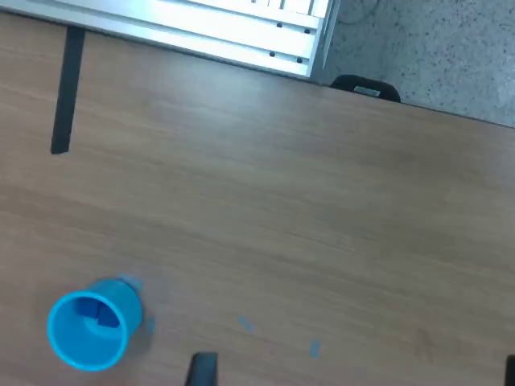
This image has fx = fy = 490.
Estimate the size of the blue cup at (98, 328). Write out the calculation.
True size ≈ 9.5 cm
Edges: (82, 290), (113, 364)
Size in pixels = √((113 - 82)² + (364 - 290)²) = 80 px
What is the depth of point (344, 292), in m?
0.610
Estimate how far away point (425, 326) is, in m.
0.604
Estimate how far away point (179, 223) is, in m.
0.624
